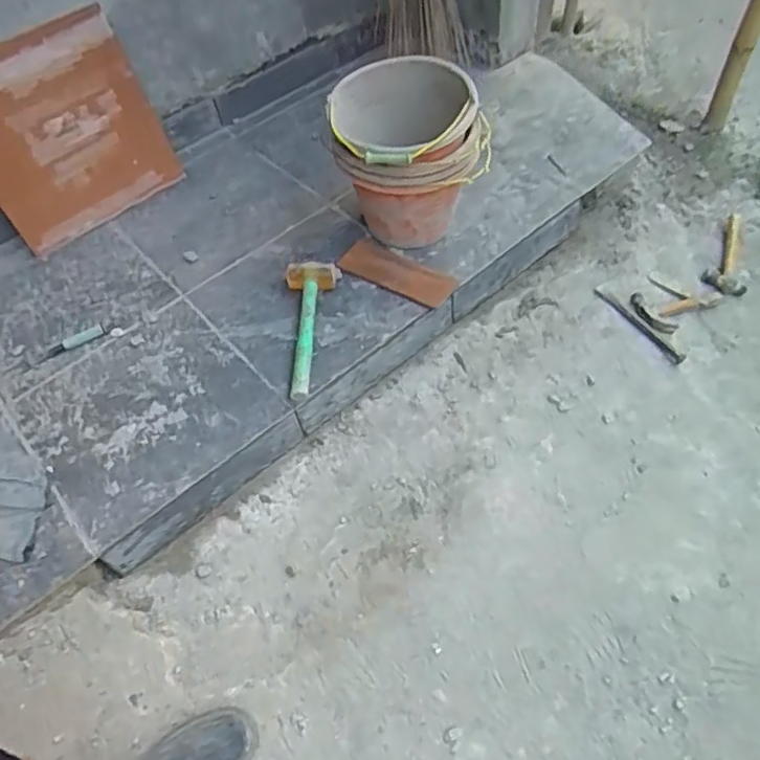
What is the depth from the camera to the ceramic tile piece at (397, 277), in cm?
133.6
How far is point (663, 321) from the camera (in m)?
1.392
